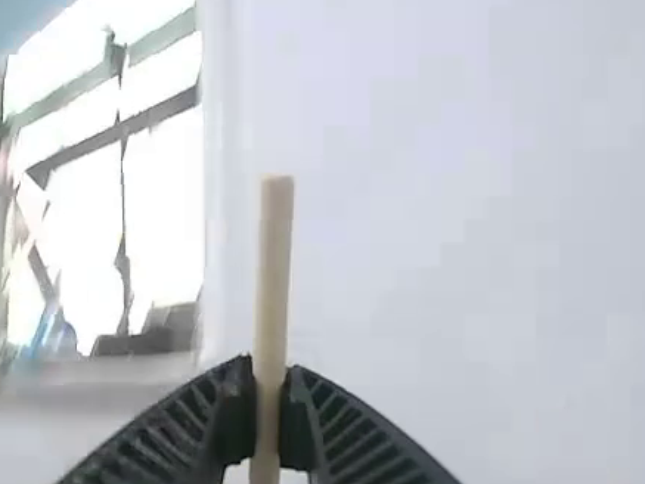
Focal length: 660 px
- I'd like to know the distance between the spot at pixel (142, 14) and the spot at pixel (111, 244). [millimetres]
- 351 millimetres
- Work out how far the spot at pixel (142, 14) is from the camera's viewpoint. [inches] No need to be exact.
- 39 inches
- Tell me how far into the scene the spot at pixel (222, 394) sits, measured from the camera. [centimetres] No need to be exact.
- 11 centimetres
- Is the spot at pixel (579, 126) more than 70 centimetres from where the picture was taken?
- nope
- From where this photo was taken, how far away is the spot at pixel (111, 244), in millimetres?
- 1034 millimetres
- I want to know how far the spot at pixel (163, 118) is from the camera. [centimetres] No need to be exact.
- 95 centimetres
